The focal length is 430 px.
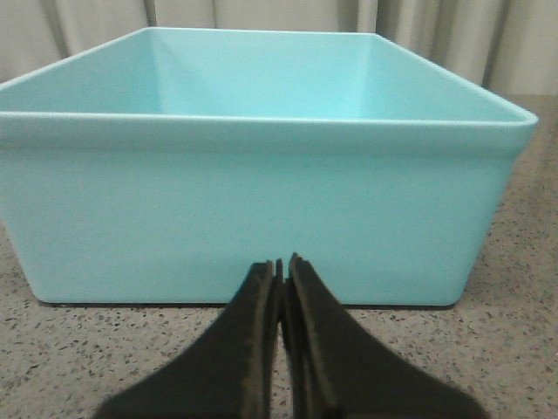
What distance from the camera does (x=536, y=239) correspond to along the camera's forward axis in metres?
0.284

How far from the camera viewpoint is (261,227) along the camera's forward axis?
7.56 inches

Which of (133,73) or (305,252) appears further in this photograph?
(133,73)

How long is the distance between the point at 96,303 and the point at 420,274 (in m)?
0.163

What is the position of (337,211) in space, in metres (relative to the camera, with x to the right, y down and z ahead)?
(0.026, 0.009, 0.189)

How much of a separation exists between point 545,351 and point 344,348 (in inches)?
6.83

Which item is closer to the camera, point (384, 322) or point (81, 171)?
point (81, 171)

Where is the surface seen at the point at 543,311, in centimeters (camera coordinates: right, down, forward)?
(13.6, 6.2, 22.3)

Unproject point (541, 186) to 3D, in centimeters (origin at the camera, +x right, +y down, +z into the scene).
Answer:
(21.7, -0.3, 35.8)

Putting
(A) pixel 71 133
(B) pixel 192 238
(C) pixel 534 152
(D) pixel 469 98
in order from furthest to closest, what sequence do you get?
(C) pixel 534 152 → (D) pixel 469 98 → (B) pixel 192 238 → (A) pixel 71 133

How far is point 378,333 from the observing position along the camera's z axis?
0.205m

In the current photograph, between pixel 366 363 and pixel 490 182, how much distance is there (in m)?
0.139

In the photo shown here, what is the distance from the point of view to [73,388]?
6.86 inches

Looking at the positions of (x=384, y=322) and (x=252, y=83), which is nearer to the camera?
(x=384, y=322)

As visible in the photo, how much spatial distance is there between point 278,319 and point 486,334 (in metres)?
0.137

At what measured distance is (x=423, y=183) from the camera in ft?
0.598

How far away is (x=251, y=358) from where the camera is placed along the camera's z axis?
0.071 meters

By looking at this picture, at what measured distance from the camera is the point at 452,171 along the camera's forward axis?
7.06 inches

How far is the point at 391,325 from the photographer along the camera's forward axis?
210 millimetres

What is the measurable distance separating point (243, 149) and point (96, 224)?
75mm

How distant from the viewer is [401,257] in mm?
203

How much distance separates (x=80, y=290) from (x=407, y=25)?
23.18 inches

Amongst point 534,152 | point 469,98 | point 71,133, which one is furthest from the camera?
point 534,152
